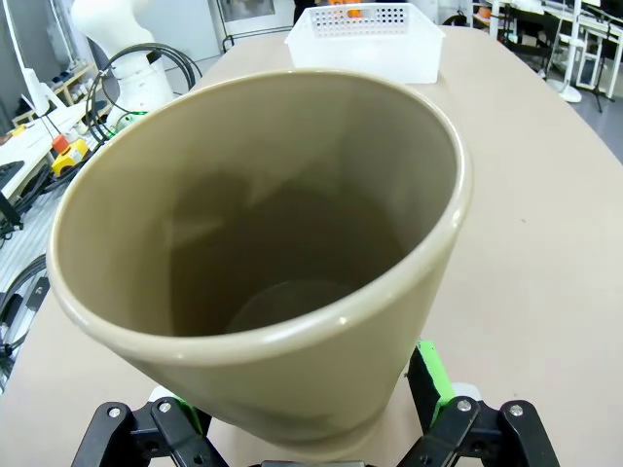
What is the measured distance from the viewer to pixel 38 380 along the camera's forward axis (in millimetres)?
199

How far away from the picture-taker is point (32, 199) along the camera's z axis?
60.4 cm

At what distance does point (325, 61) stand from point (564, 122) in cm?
32.4

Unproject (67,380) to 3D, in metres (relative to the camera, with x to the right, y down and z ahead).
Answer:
(-0.179, 0.099, 0.199)

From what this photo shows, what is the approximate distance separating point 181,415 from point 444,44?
707 mm

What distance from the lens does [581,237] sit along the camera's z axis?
228 mm

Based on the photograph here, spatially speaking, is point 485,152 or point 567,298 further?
point 485,152

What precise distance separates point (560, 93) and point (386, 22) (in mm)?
2430

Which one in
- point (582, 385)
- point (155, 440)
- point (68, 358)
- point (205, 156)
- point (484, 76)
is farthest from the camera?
point (484, 76)

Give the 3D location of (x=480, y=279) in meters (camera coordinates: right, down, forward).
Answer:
(0.112, 0.023, 0.219)

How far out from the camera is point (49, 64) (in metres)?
2.205

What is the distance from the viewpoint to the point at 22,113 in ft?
6.307

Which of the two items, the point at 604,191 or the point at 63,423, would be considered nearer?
the point at 63,423

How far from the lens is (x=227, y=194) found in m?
0.121

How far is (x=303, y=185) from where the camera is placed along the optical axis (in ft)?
0.414

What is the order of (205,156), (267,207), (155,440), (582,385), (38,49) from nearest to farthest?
(155,440)
(205,156)
(267,207)
(582,385)
(38,49)

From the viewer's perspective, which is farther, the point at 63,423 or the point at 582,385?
the point at 63,423

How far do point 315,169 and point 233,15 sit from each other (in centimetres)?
410.5

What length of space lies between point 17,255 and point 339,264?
722 millimetres

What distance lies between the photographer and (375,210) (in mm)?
121

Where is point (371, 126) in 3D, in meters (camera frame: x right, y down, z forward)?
(0.018, -0.036, 0.103)

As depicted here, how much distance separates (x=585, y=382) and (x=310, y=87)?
219 millimetres

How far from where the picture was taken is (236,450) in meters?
0.165
